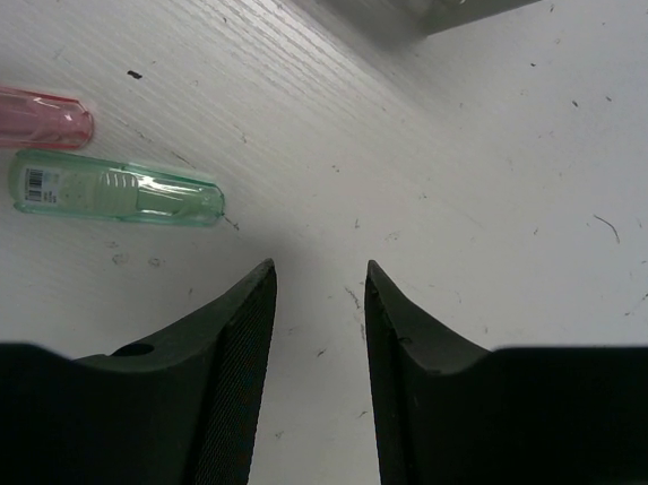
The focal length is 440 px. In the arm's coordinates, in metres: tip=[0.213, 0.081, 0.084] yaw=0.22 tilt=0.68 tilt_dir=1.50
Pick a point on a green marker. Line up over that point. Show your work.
Green marker: pixel (50, 182)
Going straight down, the gripper lands at: (291, 218)
Error right in the image ≈ -0.100 m
Error up in the image ≈ 0.023 m
Image right, in the arm's axes = (cos(yaw), sin(yaw)) = (cos(0.22), sin(0.22)) = (0.976, 0.218)
Image up, in the arm's axes = (-sin(yaw), cos(yaw)) = (-0.218, 0.976)
Move = error right * image right + error up * image up = -0.100 * (0.976, 0.218) + 0.023 * (-0.218, 0.976) = (-0.103, 0.001) m
Target = tip + move = (0.213, 0.081) + (-0.103, 0.001) = (0.110, 0.082) m
Length of the move = sqrt((-0.103)^2 + 0.001^2) = 0.103 m
Lined up already (within 0.02 m)? 0.103 >= 0.02, so no
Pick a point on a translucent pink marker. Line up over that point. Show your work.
Translucent pink marker: pixel (15, 118)
Going straight down, the gripper lands at: (291, 218)
Error right in the image ≈ -0.111 m
Error up in the image ≈ 0.049 m
Image right, in the arm's axes = (cos(yaw), sin(yaw)) = (cos(0.22), sin(0.22)) = (0.976, 0.218)
Image up, in the arm's axes = (-sin(yaw), cos(yaw)) = (-0.218, 0.976)
Move = error right * image right + error up * image up = -0.111 * (0.976, 0.218) + 0.049 * (-0.218, 0.976) = (-0.119, 0.024) m
Target = tip + move = (0.213, 0.081) + (-0.119, 0.024) = (0.094, 0.105) m
Length of the move = sqrt((-0.119)^2 + 0.024^2) = 0.121 m
Lined up already (within 0.02 m)? 0.121 >= 0.02, so no
